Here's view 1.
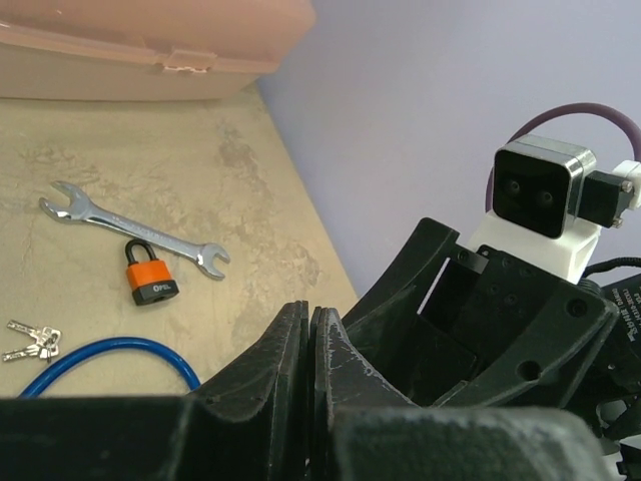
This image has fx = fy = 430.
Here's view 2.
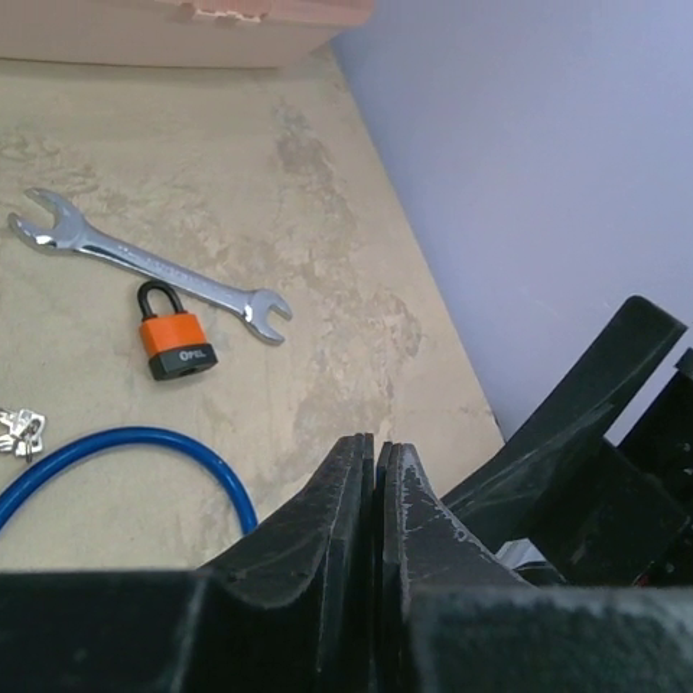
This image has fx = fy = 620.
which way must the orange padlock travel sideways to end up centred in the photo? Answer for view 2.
right

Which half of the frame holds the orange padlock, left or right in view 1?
left

